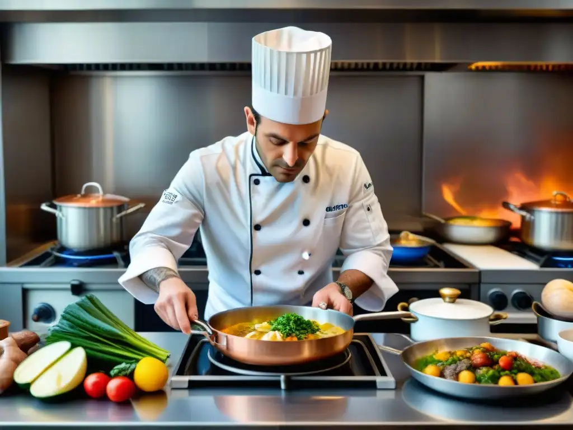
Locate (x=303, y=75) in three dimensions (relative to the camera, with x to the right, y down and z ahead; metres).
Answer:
(0.05, -0.45, 2.08)

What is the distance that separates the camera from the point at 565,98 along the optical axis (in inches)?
148

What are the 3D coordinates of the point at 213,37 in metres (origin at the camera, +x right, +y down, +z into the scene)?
(-0.36, -0.88, 3.21)

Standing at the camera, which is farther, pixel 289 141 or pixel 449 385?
pixel 289 141

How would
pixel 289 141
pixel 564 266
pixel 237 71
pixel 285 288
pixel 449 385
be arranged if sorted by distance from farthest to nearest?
pixel 237 71 → pixel 564 266 → pixel 285 288 → pixel 289 141 → pixel 449 385

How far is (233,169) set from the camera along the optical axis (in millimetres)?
2461

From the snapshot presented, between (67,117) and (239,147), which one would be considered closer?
(239,147)

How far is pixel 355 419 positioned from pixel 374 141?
2.55 metres

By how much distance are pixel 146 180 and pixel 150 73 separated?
24.6 inches

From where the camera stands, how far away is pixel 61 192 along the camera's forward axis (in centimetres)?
385

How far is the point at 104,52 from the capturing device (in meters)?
3.25

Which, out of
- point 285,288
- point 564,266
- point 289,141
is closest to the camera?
point 289,141

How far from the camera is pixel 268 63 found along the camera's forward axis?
2.08 m

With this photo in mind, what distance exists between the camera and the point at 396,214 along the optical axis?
387cm

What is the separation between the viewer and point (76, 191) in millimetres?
3838

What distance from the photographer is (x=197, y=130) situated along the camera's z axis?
12.4ft

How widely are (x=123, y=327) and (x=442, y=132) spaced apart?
8.46 feet

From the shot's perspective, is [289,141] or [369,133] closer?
[289,141]

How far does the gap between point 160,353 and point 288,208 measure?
87 cm

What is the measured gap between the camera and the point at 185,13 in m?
3.06

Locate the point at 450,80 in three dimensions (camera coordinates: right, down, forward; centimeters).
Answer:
(95, -78, 374)

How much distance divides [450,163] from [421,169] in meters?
0.18

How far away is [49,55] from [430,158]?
2172 millimetres
